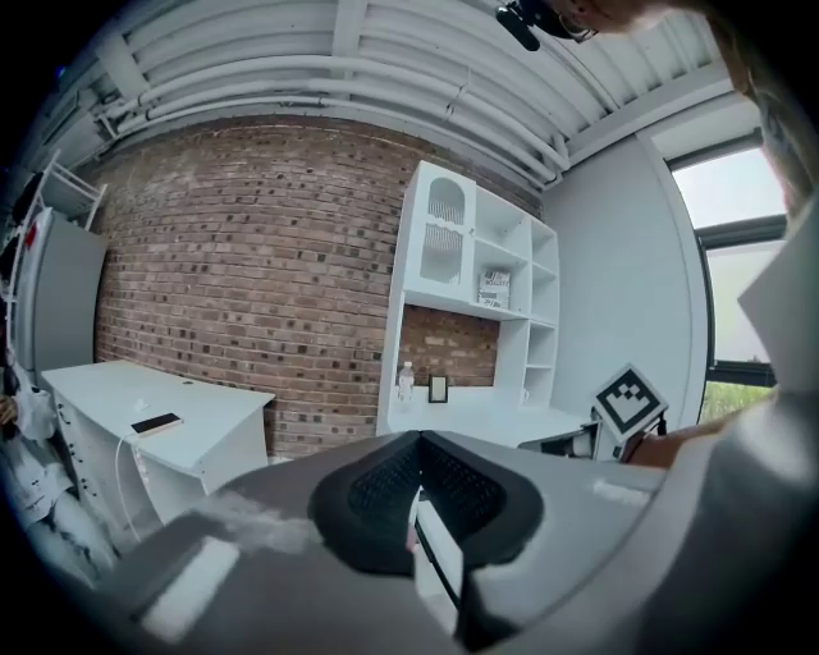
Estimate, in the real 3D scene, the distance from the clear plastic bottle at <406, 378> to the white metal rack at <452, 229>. Approximately 0.667 m
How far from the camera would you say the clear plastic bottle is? Approximately 0.795 m
